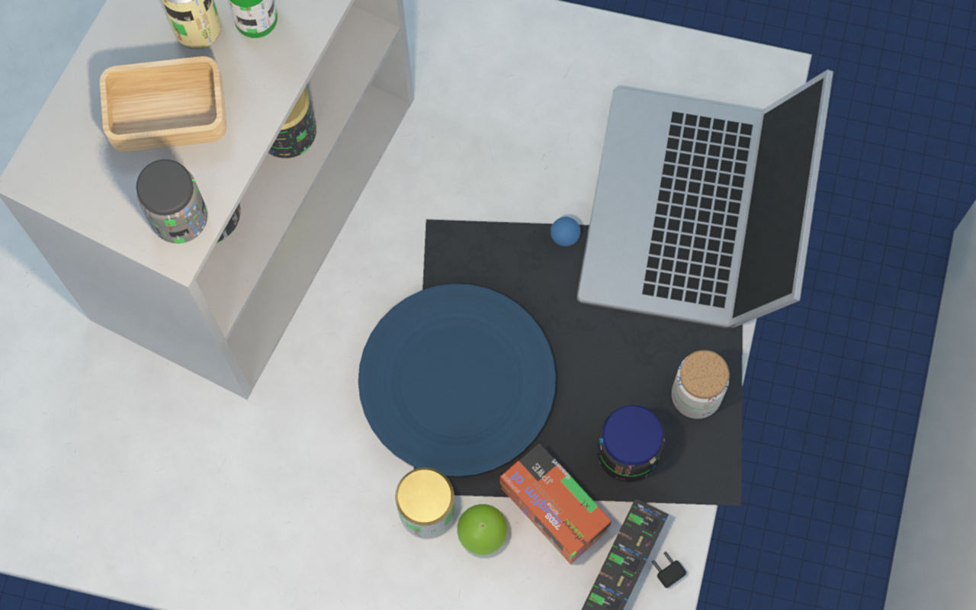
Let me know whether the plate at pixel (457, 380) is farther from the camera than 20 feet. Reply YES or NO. NO
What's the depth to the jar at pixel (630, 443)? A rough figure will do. I'd say 9 feet.
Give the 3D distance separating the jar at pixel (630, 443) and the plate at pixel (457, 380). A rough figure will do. Roughly 1 foot in a straight line.
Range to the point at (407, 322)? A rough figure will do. I'd say 9 feet.
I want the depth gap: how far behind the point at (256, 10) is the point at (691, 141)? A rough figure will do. I'd say 2 feet.
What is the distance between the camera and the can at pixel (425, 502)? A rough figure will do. Maybe 9 feet.
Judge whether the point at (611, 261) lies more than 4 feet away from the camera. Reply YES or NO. YES
